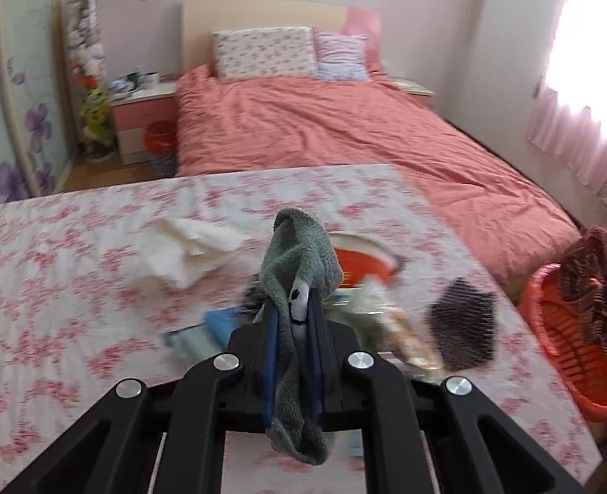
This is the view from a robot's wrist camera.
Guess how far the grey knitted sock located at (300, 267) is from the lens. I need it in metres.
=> 0.121 metres
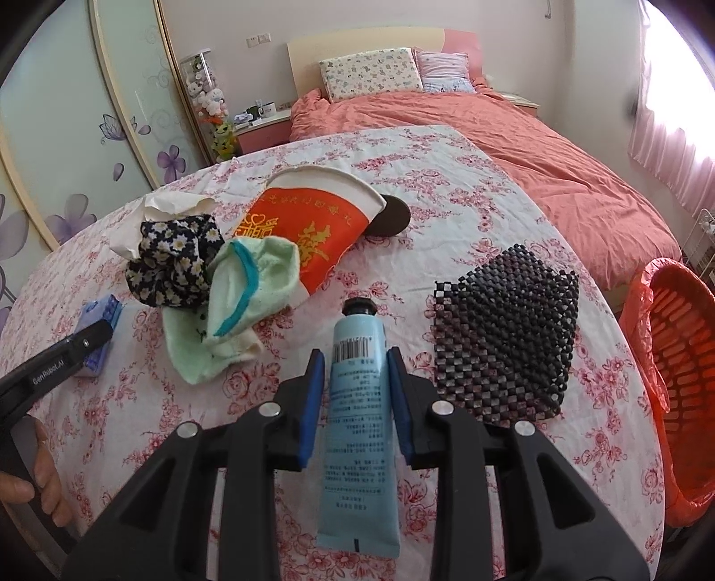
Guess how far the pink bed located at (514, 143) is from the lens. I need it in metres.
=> 0.902 metres
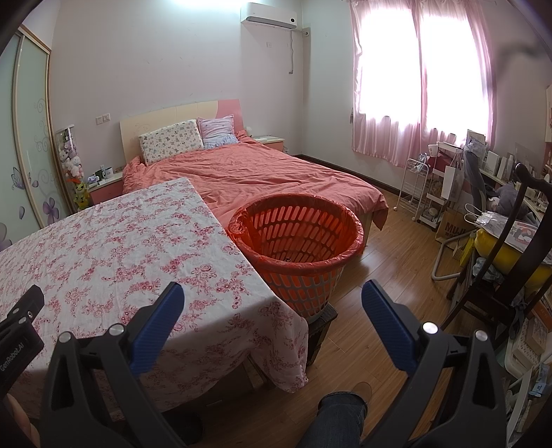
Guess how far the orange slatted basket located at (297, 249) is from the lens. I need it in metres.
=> 0.629 metres
